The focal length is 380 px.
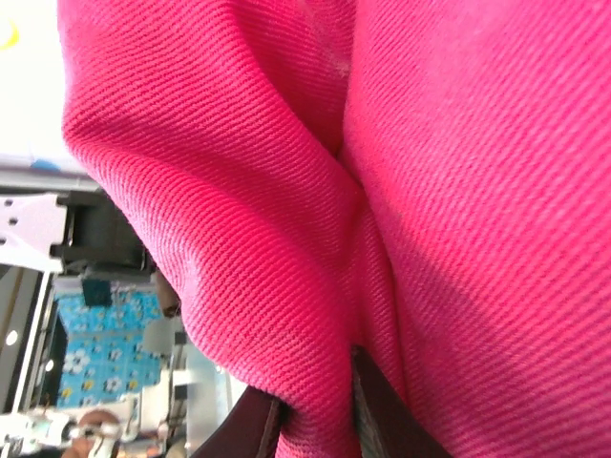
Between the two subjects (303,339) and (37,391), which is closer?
(303,339)

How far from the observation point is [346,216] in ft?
0.33

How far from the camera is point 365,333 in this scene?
93 mm

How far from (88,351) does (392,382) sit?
4.35 metres

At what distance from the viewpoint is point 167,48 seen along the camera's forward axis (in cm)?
8.1

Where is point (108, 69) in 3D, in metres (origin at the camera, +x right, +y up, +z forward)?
(-0.043, 0.034, 0.079)

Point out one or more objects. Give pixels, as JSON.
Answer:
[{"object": "cloth", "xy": [320, 421]}]

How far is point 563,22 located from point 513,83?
1.1cm

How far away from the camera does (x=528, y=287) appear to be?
66 millimetres

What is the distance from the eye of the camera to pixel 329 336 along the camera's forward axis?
0.08m

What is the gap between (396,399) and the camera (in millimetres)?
68

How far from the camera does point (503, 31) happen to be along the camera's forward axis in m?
0.07

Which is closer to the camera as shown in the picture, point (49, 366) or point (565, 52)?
point (565, 52)

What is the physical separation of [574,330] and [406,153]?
0.155 feet

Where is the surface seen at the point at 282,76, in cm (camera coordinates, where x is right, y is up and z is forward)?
(-0.7, 3.9, 9.5)

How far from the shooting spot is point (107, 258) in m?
0.34

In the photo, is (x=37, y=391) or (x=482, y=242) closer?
(x=482, y=242)

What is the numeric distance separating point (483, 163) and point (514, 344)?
3.4cm
